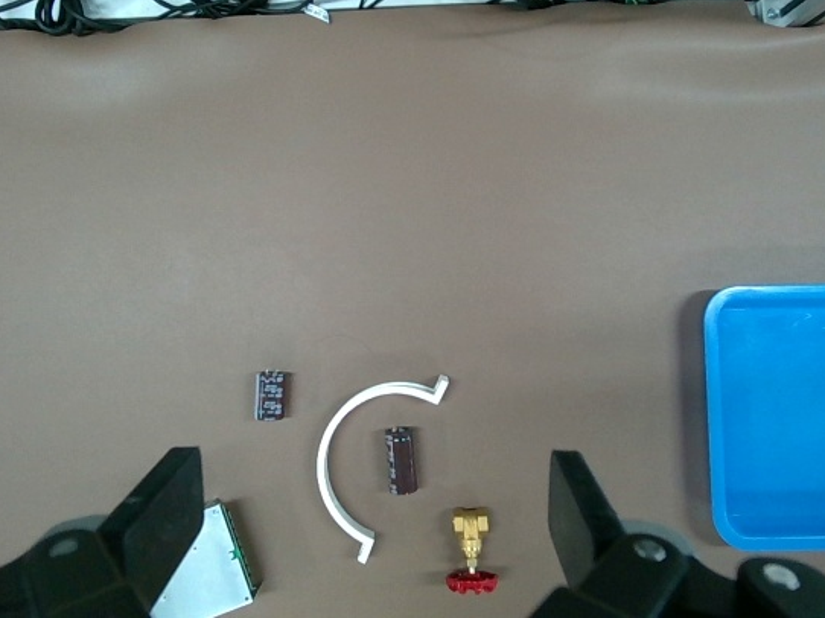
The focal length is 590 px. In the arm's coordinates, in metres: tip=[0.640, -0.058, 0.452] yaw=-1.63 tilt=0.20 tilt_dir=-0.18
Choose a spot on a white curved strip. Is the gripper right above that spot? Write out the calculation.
White curved strip: at (393, 388)
Spot straight below the gripper: (395, 368)
Offset right in the image: about -0.002 m
Offset up in the image: about -0.019 m
Image right, in the arm's axes = (cos(yaw), sin(yaw)) = (cos(-1.63), sin(-1.63)) = (-0.059, -0.998)
Image up, in the arm's axes = (-sin(yaw), cos(yaw)) = (0.998, -0.059)
Move = offset right * image right + offset up * image up = -0.002 * (-0.059, -0.998) + (-0.019) * (0.998, -0.059) = (-0.019, 0.003) m
Target = tip + move = (0.640, -0.058) + (-0.019, 0.003) = (0.621, -0.055) m
Distance to move = sqrt((-0.019)^2 + 0.003^2) = 0.019 m
Lined up (within 0.02 m)? 0.019 < 0.02, so yes
